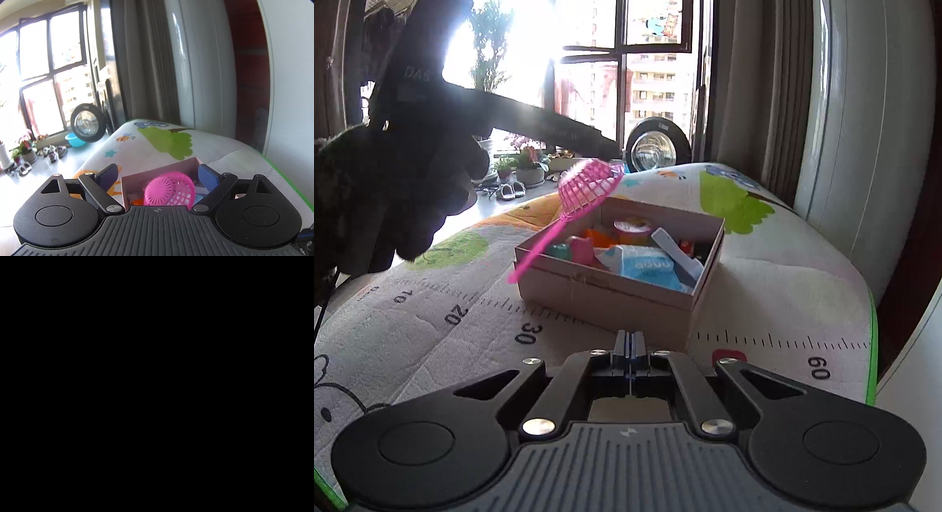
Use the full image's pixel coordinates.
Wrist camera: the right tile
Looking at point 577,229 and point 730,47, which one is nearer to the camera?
point 577,229

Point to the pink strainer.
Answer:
[590,186]

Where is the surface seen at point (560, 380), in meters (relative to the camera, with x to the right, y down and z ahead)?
(-0.018, 0.033, 0.074)

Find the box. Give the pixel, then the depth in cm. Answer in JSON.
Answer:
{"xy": [624, 284], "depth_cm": 26.7}

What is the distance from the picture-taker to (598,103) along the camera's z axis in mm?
2569

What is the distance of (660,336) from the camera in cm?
27.7

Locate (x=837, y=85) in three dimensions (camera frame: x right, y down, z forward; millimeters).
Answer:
(453, -373, 459)

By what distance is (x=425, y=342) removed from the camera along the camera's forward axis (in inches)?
10.45

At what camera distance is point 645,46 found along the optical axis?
2104mm

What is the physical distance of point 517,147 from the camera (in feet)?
8.034

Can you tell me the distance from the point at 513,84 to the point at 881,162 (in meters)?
3.075

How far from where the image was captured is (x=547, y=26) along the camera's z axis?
7.120ft

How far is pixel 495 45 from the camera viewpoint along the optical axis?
2155mm

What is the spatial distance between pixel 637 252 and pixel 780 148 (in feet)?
2.118

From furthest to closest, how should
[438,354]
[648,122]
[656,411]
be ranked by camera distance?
[648,122]
[438,354]
[656,411]

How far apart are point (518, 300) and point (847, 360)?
384 mm

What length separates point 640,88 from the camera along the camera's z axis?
7.839 feet

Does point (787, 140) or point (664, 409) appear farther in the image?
point (787, 140)

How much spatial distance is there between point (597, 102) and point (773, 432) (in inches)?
115.33
